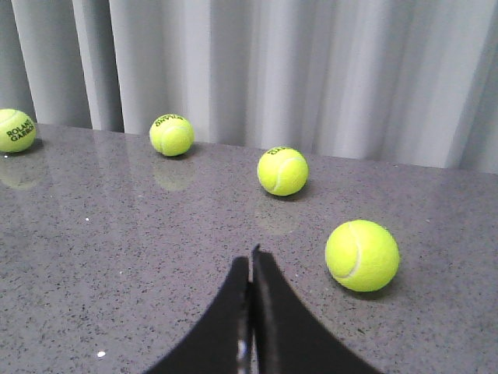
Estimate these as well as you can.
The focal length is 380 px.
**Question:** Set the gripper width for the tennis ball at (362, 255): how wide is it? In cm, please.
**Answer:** Somewhere near 6.6 cm.

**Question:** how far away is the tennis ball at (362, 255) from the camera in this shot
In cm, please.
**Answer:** I'd say 34.4 cm.

